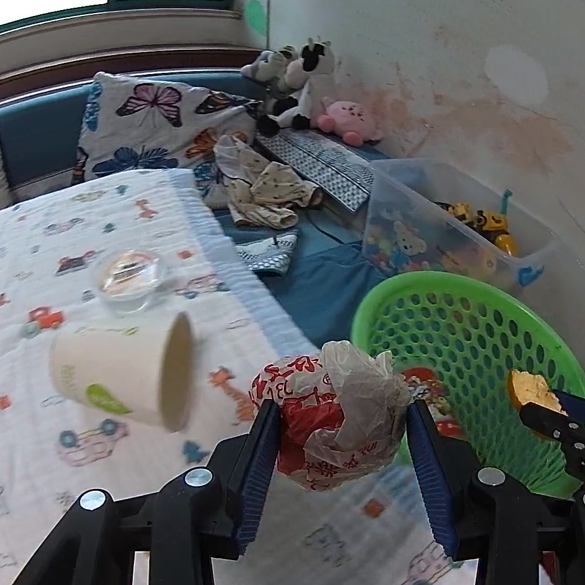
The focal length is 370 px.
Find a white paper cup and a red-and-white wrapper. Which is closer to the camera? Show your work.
White paper cup: pixel (129, 367), depth ≈ 17.0 cm
Red-and-white wrapper: pixel (343, 402), depth ≈ 11.2 cm
Depths: 11.2 < 17.0
Answer: red-and-white wrapper
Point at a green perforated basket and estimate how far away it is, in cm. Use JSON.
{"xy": [452, 324], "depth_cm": 43.1}
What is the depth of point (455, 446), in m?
0.094
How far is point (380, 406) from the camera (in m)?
0.116
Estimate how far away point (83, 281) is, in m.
0.277
